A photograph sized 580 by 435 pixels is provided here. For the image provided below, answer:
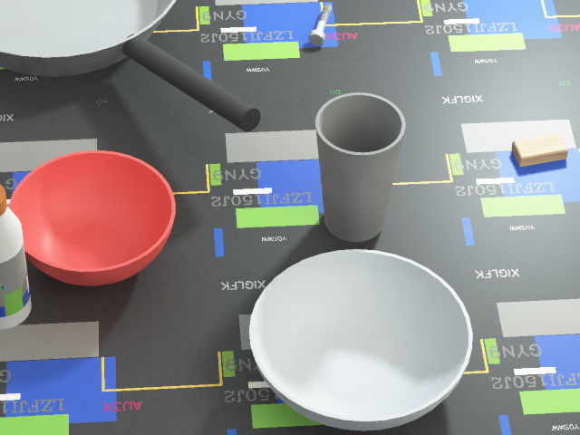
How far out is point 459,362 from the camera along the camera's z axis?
1473mm

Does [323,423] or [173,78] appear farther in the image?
[173,78]

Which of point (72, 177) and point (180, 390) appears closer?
point (180, 390)

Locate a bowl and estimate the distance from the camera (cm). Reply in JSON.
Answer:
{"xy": [361, 339], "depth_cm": 152.5}

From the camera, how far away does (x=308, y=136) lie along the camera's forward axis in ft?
5.541

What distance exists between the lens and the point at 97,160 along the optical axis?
160.2 centimetres

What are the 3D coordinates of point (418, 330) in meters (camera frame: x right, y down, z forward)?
(0.103, 0.090, 1.522)

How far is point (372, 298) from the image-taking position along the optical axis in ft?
5.048

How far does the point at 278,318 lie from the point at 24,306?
205 millimetres

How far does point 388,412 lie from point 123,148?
0.369 m

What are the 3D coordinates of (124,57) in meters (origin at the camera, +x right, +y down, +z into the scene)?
(-0.152, -0.147, 1.753)

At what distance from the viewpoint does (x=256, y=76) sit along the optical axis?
1742 mm

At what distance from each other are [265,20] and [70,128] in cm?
22.8

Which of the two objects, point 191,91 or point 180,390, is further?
point 191,91

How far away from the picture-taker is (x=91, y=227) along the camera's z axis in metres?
1.604

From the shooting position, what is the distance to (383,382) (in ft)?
4.904

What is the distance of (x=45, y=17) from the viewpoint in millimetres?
1787
